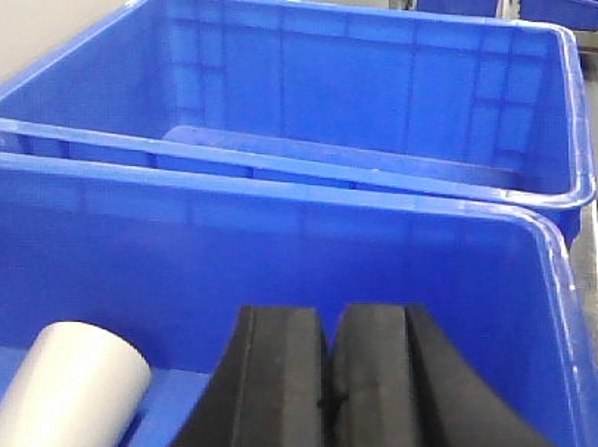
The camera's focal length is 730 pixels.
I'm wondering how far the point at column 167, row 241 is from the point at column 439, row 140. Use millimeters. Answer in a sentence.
Taking depth into account, the point at column 439, row 140 and the point at column 167, row 241 are 382 millimeters apart.
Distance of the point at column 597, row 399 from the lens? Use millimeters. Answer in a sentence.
The camera sees the point at column 597, row 399 at a depth of 301 millimeters.
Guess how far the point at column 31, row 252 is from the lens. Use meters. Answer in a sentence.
The z-distance from the camera to the point at column 31, row 252 is 0.486 meters.
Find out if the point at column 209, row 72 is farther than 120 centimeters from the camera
Nope.
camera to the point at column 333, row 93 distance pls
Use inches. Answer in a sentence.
From the lens, the point at column 333, row 93 is about 29.7 inches away.
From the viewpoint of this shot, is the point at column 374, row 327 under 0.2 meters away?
Yep.
